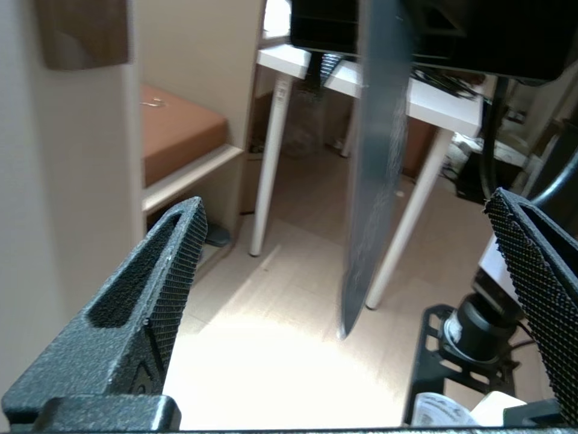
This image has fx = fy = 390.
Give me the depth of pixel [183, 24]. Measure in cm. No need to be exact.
Looks like 109 cm.
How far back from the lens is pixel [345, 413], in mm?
1078 mm or so.
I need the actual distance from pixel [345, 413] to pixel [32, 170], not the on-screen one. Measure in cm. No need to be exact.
I'd say 100 cm.
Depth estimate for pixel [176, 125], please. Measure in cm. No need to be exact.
It's about 109 cm away.
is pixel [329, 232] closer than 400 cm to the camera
Yes
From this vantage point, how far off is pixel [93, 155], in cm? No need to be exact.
42 cm from the camera.
